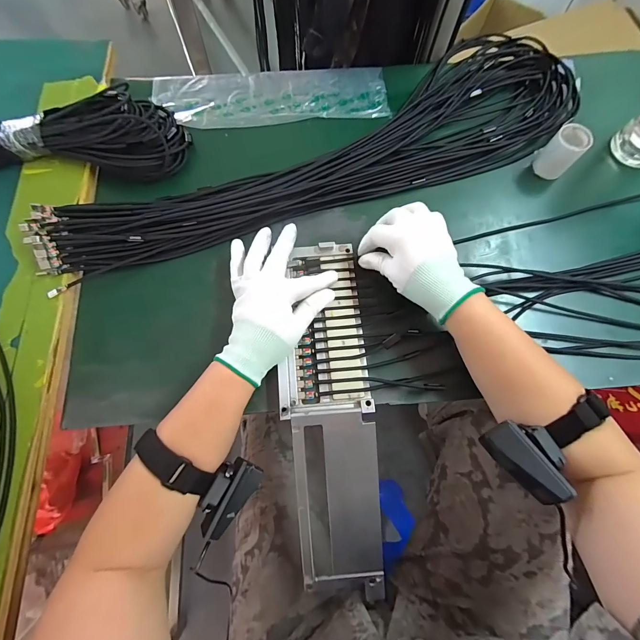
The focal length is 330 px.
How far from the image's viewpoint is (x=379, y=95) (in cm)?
48.4

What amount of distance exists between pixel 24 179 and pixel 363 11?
1.639ft

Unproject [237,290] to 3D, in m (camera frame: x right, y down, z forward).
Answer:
(-0.093, -0.033, 0.364)

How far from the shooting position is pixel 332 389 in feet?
1.170

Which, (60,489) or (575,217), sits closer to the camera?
(575,217)

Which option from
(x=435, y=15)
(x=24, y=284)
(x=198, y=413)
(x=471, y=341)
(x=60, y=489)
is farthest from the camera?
(x=60, y=489)

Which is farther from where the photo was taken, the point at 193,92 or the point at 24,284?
the point at 193,92

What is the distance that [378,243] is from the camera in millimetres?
365

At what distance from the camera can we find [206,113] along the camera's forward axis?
1.522 feet

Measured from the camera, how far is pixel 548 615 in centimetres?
33.8

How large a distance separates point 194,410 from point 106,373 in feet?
0.478

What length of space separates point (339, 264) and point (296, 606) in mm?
432

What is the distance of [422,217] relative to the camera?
36.4 cm

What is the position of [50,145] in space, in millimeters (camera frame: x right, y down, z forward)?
(-342, -220, 404)

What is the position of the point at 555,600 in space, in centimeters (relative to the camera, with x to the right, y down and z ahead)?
(23.7, 28.3, 33.8)

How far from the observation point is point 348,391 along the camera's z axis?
0.357 m

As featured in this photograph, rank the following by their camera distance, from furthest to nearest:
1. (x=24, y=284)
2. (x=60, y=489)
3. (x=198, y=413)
(x=60, y=489) > (x=24, y=284) > (x=198, y=413)

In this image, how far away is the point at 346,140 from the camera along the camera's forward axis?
49.7 cm

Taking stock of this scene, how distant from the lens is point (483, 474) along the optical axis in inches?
14.15

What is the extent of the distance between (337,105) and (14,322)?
1.639 feet

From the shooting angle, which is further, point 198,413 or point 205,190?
point 205,190

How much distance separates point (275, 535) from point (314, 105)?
23.93 inches

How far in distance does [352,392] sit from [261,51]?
106.8 cm
